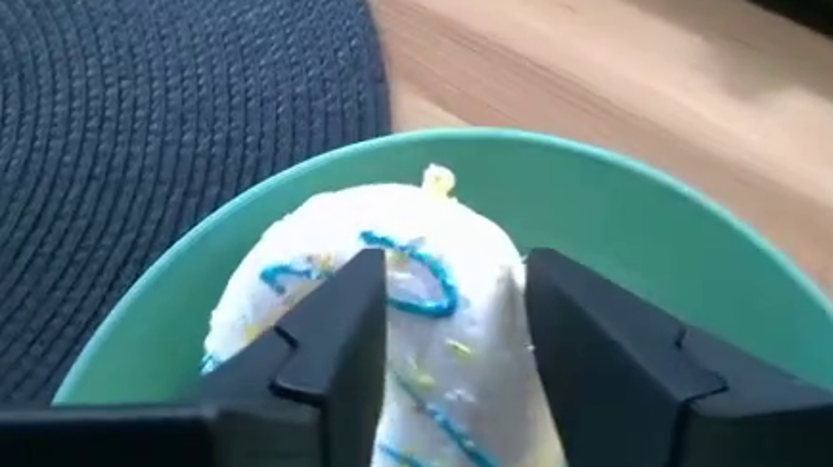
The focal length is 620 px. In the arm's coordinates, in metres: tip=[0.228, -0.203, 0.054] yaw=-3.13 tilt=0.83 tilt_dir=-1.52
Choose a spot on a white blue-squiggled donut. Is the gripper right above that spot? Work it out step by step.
White blue-squiggled donut: pixel (426, 301)
Spot straight below the gripper: (468, 272)
Offset right in the picture ≈ -0.007 m
Offset up in the picture ≈ -0.006 m
Picture right, in the arm's axes = (cos(yaw), sin(yaw)) = (cos(-3.13), sin(-3.13)) = (-1.000, -0.012)
Picture up, in the arm's axes = (-sin(yaw), cos(yaw)) = (0.012, -1.000)
Move = offset right · picture right + offset up · picture up = -0.007 · (-1.000, -0.012) + (-0.006) · (0.012, -1.000) = (0.007, 0.006) m
Target = tip + move = (0.228, -0.203) + (0.007, 0.006) = (0.235, -0.197) m
Distance to move = √(0.007² + 0.006²) = 0.009 m
Lined up (within 0.02 m)? 0.009 < 0.02, so yes
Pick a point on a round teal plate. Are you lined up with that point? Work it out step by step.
Round teal plate: pixel (684, 251)
Spot straight below the gripper: (468, 272)
Offset right in the picture ≈ 0.062 m
Offset up in the picture ≈ 0.023 m
Picture right, in the arm's axes = (cos(yaw), sin(yaw)) = (cos(-3.13), sin(-3.13)) = (-1.000, -0.012)
Picture up, in the arm's axes = (-sin(yaw), cos(yaw)) = (0.012, -1.000)
Move = offset right · picture right + offset up · picture up = 0.062 · (-1.000, -0.012) + 0.023 · (0.012, -1.000) = (-0.062, -0.024) m
Target = tip + move = (0.228, -0.203) + (-0.062, -0.024) = (0.166, -0.227) m
Distance to move = √((-0.062)² + (-0.024)²) = 0.066 m
Lined up (within 0.02 m)? 0.066 ≥ 0.02, so no
